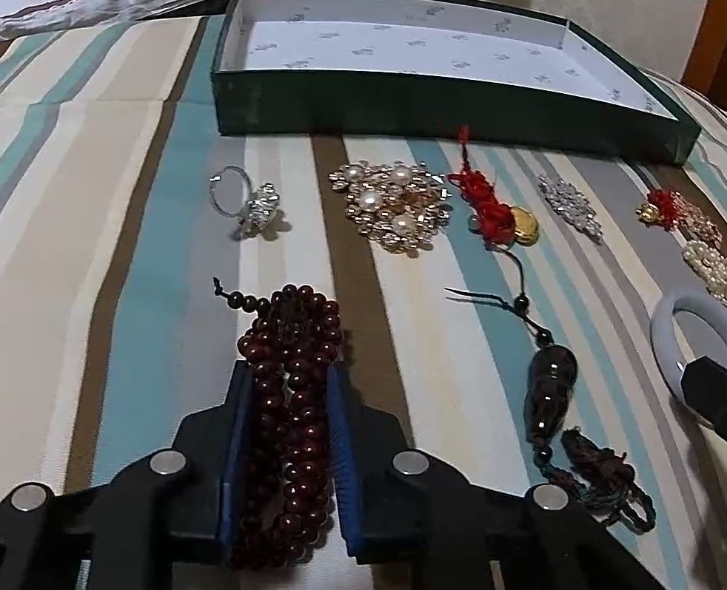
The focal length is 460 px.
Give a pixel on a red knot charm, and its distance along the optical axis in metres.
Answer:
[488,209], 0.188 metres

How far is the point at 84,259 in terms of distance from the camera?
14.7 centimetres

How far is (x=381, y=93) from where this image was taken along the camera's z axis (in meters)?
0.207

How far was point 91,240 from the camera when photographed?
15.3 centimetres

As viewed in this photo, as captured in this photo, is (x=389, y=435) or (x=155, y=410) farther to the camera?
(x=155, y=410)

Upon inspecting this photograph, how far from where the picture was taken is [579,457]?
12.1cm

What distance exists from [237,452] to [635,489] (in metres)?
0.122

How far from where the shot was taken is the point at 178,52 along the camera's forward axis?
0.281m

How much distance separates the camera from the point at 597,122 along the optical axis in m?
0.234

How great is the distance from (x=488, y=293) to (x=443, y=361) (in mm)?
37

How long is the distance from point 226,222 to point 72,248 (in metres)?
0.063

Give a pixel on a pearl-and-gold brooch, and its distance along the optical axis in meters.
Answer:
(392, 205), 0.181 meters

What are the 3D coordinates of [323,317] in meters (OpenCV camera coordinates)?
(-0.012, 0.007, 0.133)

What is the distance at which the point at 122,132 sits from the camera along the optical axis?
0.204m

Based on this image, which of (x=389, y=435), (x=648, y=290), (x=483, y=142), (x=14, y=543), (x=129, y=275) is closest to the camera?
(x=14, y=543)

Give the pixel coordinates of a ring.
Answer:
(248,205)

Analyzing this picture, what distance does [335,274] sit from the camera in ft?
0.529

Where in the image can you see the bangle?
(692, 309)

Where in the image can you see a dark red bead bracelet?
(296, 335)

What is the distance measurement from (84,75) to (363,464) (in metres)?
0.318

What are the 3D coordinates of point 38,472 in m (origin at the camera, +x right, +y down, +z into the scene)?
(-0.088, 0.052, 0.096)

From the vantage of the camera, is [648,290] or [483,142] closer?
[648,290]
